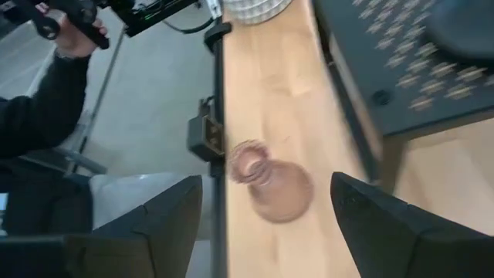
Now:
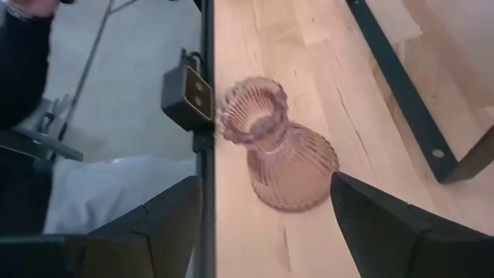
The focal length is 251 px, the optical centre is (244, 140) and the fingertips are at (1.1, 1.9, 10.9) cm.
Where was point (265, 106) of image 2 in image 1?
[257, 157]
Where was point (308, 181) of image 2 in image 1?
[291, 201]
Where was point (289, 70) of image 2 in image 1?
[280, 116]
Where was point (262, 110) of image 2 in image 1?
[256, 158]
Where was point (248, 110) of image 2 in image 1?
[247, 159]
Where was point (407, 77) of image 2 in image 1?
[361, 126]
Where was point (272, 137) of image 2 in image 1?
[264, 175]
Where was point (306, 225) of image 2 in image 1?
[291, 233]
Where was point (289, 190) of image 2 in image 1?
[278, 208]
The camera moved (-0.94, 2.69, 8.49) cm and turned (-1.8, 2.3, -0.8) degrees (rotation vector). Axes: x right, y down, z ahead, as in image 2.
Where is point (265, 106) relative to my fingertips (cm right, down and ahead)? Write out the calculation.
In image 1: (257, 157)
Lens distortion: small
Without the rotation = (257, 157) rotated by (1.8, -2.3, 0.8) degrees = (247, 149)
Parallax in y = 149 - 106 = 43 px
Pixels from centre = 149 - 140 = 9 px
Depth = (focal length × move down - pixels from centre × move ahead) / parallax = (251 × 2.69 - 9 × 8.49) / 43 = (675.19 - 76.41) / 43 = 598.78 / 43 = 13.9 cm
Right of the camera = (x - centre x) × depth / focal length = (265 - 244) × 13.9 / 251 = 1.2 cm
Down from the camera = (y - centre y) × depth / focal length = (106 - 140) × 13.9 / 251 = -1.9 cm
Offset = (right, down, depth) - fingertips = (1.2, -1.9, 13.9) - (1.1, 1.9, 10.9) = (0.1, -3.8, 3.0) cm
If I closed now, would that point be between the fingertips? no
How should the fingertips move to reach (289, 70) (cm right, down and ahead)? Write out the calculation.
In image 1: (280, 116)
Lens distortion: small
Without the rotation = (280, 116) rotated by (1.8, -2.3, 0.8) degrees = (270, 109)
Parallax in y = 109 - 70 = 39 px
Pixels from centre = 109 - 140 = -31 px
Depth = (focal length × move down - pixels from centre × move ahead) / parallax = (251 × 2.69 - (-31) × 8.49) / 39 = (675.19 - (-263.19)) / 39 = 938.38 / 39 = 24.1 cm
Right of the camera = (x - centre x) × depth / focal length = (289 - 244) × 24.1 / 251 = 4.3 cm
Down from the camera = (y - centre y) × depth / focal length = (70 - 140) × 24.1 / 251 = -6.7 cm
Offset = (right, down, depth) - fingertips = (4.3, -6.7, 24.1) - (1.1, 1.9, 10.9) = (3.2, -8.6, 13.2) cm
If I closed now, would that point be between the fingertips? no
